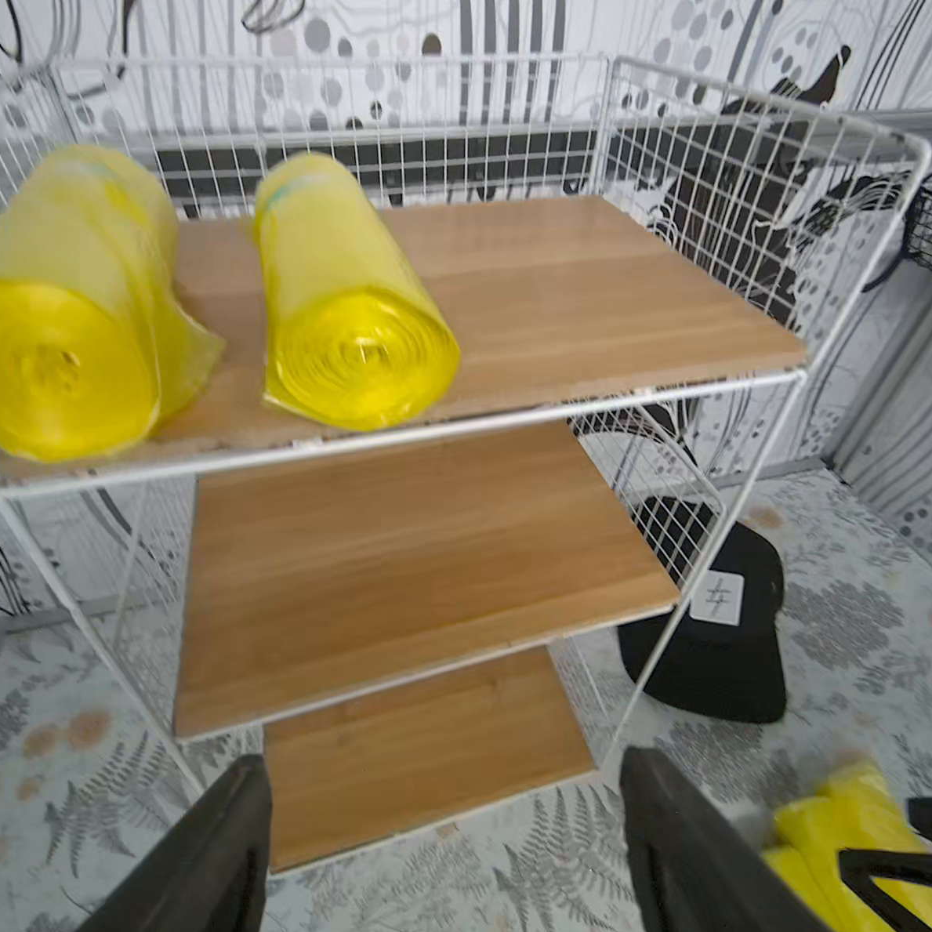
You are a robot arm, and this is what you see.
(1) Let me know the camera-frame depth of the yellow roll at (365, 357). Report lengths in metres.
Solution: approx. 0.162 metres
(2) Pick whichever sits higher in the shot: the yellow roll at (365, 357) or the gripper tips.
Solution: the yellow roll at (365, 357)
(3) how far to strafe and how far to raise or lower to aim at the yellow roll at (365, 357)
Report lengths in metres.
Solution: left: 0.023 metres, then up: 0.044 metres
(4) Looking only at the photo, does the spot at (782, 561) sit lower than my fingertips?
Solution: no
